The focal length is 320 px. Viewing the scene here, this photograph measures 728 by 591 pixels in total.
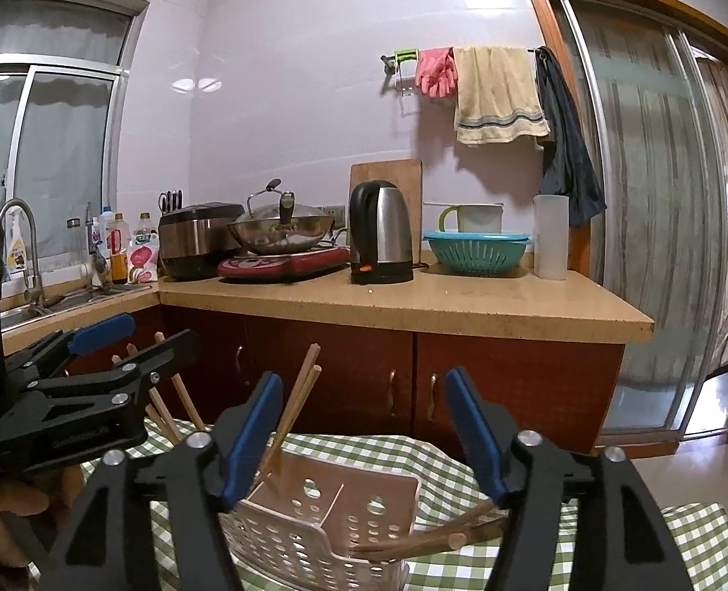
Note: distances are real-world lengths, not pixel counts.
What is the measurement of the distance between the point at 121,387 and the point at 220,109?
5.317 feet

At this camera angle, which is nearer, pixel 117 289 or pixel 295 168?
pixel 117 289

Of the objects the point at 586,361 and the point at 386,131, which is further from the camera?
the point at 386,131

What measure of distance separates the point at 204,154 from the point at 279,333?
4.080 feet

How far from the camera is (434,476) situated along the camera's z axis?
41.1 centimetres

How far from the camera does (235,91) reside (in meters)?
1.20

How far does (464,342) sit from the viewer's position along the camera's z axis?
0.49 meters

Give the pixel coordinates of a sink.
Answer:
[46, 299]

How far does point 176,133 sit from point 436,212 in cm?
140.3

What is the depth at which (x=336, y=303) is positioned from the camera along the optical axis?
21.53 inches

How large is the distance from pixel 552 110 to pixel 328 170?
0.81 meters

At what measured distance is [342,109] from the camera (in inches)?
41.01

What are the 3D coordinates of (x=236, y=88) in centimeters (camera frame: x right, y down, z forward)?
(-61.8, -100.3, 119.7)

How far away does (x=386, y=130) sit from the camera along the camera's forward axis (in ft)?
3.29

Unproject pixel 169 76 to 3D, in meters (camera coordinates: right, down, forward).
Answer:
(-1.025, -1.159, 1.127)

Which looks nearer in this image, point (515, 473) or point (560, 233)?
point (515, 473)

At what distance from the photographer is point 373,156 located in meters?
1.04

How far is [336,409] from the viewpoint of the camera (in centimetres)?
61.3

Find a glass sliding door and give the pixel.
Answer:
(669, 238)
